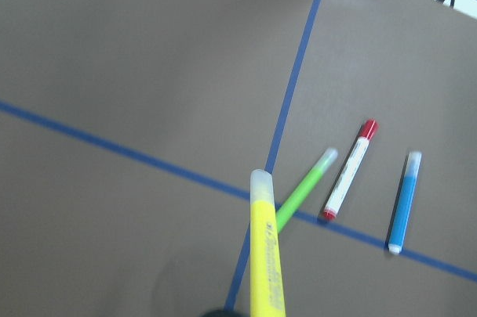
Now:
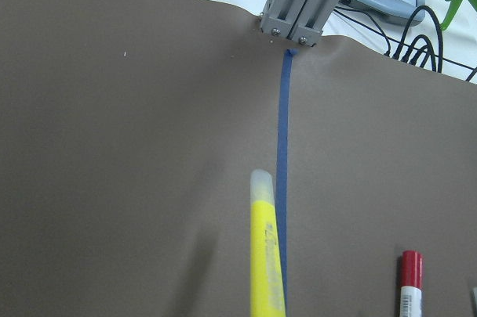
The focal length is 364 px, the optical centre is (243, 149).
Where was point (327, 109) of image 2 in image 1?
[344, 21]
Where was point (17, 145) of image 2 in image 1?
[144, 14]
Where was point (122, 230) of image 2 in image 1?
[197, 71]
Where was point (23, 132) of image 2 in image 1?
[147, 6]
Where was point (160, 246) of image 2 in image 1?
[217, 83]
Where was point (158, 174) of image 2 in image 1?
[221, 45]
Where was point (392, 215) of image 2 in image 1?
[368, 98]
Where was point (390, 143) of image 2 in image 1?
[384, 53]
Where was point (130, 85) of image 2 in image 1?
out of view
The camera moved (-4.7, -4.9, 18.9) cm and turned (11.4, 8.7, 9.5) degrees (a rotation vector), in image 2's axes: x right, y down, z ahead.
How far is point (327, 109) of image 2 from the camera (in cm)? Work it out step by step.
Same point in image 1: (344, 21)
Lens distortion: small
With the camera's turn undone = (344, 21) rotated by (-11.4, -8.7, -9.5) degrees = (268, 91)
Shift in x = 268 − 327 = -59 px
Pixels from centre = 268 − 243 = 25 px
Depth = (focal length × move right − pixels from centre × move ahead) / shift = (364 × (-4.7) − 25 × 18.9) / (-59) = (-1710.8 − 472.5) / (-59) = -2183.3 / (-59) = 37.0 cm
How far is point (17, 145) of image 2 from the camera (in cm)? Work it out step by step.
Same point in image 1: (144, 14)
Lens distortion: small
With the camera's turn undone = (144, 14) rotated by (-11.4, -8.7, -9.5) degrees = (73, 109)
Shift in x = 73 − 17 = 56 px
Pixels from centre = 73 − 243 = -170 px
Depth = (focal length × move right − pixels from centre × move ahead) / shift = (364 × (-4.7) − (-170) × 18.9) / 56 = (-1710.8 − (-3213)) / 56 = 1502.2 / 56 = 26.8 cm
